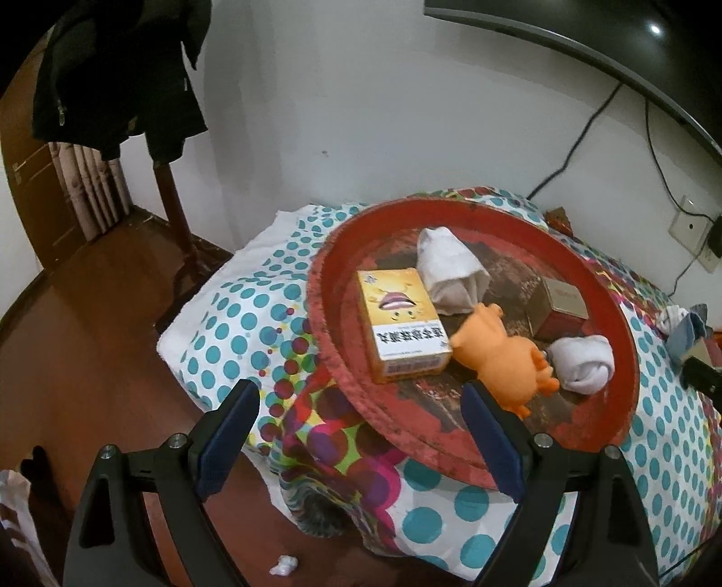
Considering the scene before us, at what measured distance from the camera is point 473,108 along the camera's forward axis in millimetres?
359

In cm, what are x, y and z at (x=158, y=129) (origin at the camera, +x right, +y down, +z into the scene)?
(-47.7, -41.8, 42.5)

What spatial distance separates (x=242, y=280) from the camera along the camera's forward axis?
43.1cm

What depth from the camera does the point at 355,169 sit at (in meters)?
0.567

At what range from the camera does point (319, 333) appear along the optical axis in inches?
6.79

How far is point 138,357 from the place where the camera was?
84.8 cm

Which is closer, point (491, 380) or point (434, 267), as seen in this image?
point (491, 380)

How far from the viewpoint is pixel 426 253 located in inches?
9.20

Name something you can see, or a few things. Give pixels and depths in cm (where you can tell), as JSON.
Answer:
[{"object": "wooden stand", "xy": [173, 207], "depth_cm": 70.0}, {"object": "orange toy", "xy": [501, 357], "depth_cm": 15.9}, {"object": "yellow box", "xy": [402, 325], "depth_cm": 18.8}, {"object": "small gold-topped box", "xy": [562, 307], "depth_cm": 19.4}, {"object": "round red tray", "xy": [600, 289]}]

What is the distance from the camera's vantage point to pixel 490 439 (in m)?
0.078

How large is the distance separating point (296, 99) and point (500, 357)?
0.667m

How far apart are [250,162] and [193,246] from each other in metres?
0.369

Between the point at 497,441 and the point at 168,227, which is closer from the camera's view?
the point at 497,441

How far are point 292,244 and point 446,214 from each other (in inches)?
13.21

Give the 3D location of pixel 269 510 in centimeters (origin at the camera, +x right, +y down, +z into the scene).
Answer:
(-24.2, 54.5, 57.0)

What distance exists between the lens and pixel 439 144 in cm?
43.9

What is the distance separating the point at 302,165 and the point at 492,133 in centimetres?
46.1
